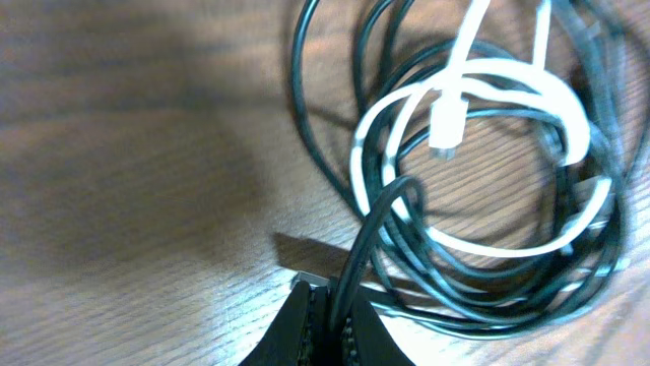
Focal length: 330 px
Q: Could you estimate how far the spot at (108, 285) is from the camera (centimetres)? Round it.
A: The camera is 13 cm from the spot at (108, 285).
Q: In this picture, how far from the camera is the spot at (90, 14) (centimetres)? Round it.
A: I'd say 13 cm.
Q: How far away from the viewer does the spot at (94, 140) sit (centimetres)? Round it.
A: Depth: 13 cm.
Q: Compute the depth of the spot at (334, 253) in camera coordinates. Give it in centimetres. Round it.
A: 15 cm from the camera.
